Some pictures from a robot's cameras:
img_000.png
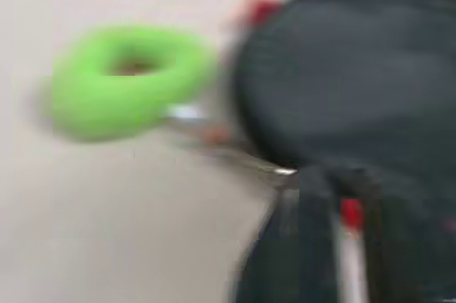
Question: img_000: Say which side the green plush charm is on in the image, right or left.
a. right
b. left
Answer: b

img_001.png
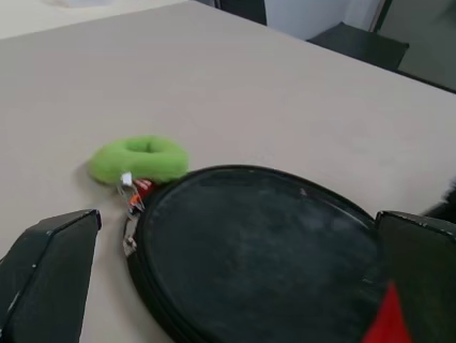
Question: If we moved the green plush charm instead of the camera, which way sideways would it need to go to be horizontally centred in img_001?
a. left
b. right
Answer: b

